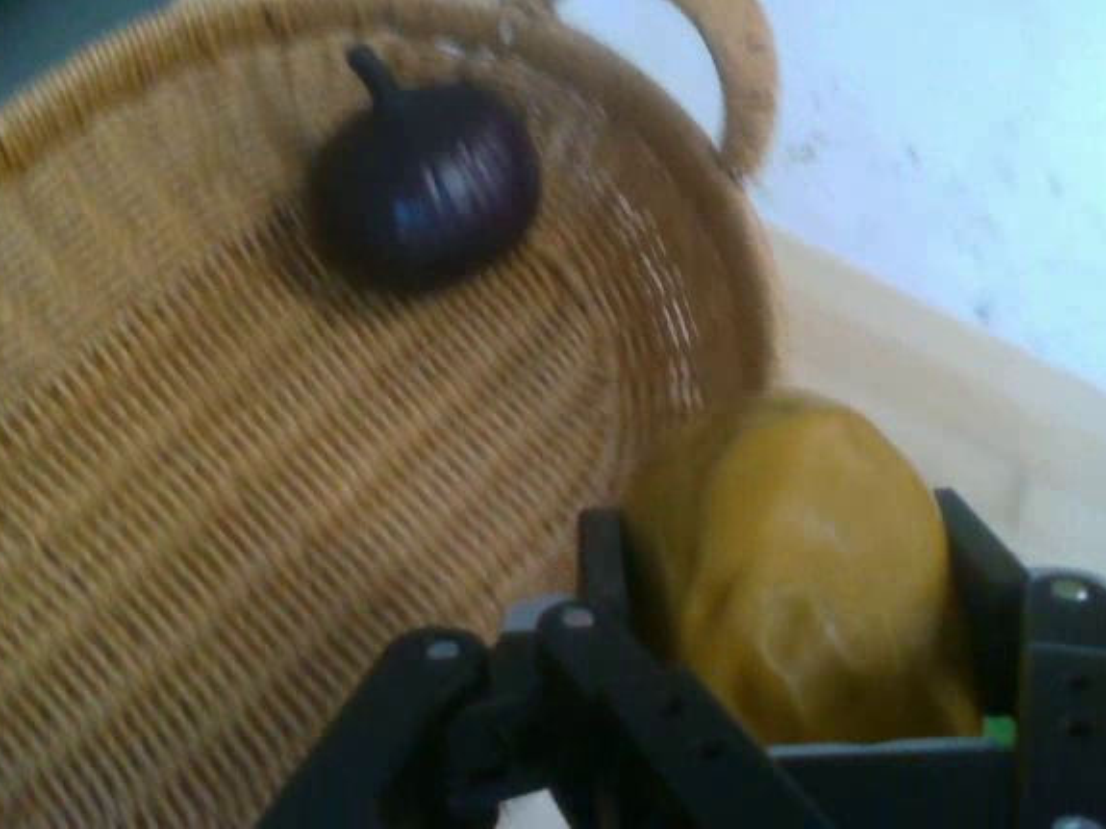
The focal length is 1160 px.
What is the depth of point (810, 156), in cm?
46.4
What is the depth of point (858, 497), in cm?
16.1
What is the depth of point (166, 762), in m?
0.363
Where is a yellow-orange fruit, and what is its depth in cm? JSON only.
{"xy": [803, 570], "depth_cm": 15.2}
